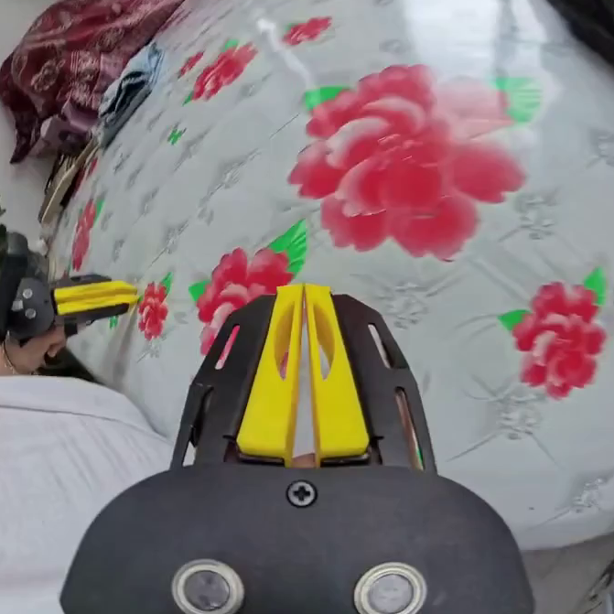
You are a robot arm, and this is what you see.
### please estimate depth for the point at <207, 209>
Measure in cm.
31.3

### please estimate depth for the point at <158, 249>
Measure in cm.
35.6

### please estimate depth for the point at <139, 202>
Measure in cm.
41.1

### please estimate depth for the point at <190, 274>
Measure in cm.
31.4

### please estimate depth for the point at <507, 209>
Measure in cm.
16.5

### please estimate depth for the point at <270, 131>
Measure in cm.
27.7

